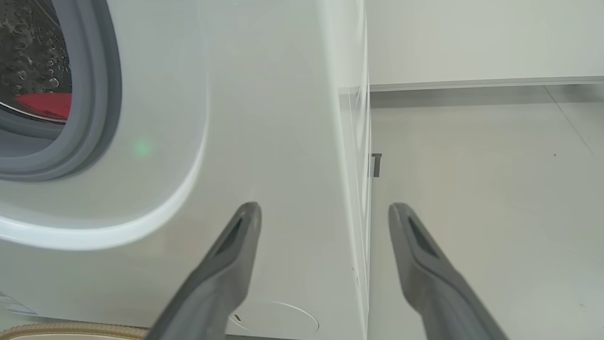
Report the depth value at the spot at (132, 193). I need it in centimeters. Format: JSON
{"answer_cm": 28.5}
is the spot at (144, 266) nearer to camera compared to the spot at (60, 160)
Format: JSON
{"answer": false}
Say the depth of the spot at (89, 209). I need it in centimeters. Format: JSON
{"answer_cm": 30.7}
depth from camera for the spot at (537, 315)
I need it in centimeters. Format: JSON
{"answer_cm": 37.6}
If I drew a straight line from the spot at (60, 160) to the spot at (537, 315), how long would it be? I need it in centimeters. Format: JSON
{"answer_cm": 54.0}
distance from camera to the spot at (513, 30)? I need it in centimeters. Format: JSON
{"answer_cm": 66.3}
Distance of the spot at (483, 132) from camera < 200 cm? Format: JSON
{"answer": true}
